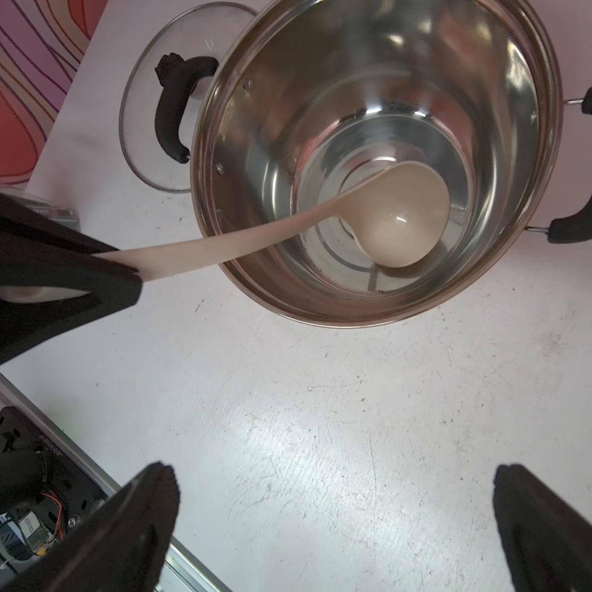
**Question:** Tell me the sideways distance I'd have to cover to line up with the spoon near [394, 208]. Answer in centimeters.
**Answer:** Right: 4.3 cm

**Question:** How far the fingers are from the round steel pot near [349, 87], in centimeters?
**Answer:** 33.6 cm

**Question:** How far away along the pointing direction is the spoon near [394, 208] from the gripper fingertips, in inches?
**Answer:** 8.6 in

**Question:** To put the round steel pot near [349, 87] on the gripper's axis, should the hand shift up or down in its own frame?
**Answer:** Up

